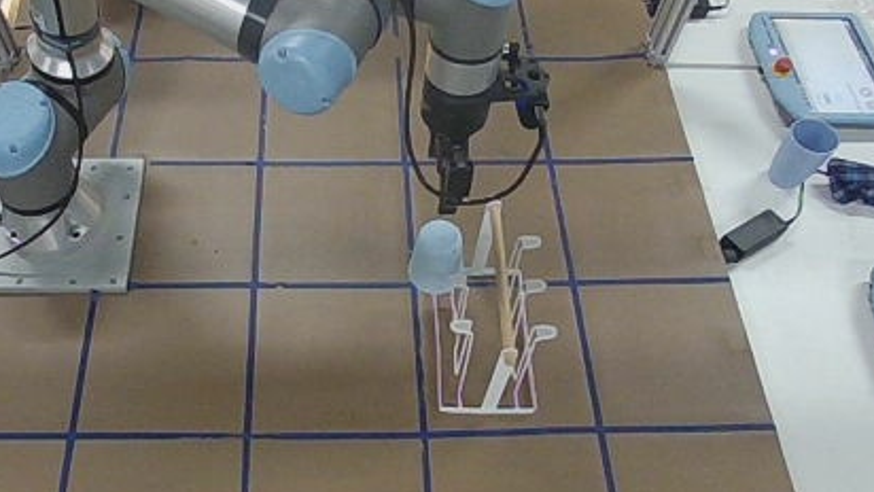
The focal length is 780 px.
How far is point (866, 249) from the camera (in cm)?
129.9
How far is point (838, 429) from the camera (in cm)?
114.5
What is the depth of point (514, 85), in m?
0.83
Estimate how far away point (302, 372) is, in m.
1.11
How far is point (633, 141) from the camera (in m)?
1.32
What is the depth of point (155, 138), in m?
1.33
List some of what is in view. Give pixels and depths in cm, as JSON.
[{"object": "blue cup on desk", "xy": [807, 143], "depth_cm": 131.0}]
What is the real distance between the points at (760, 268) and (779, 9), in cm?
64.1
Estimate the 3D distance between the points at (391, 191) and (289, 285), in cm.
24.2
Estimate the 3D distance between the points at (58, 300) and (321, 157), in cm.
47.9
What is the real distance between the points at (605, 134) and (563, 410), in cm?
52.5
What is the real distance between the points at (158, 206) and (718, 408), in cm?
88.6
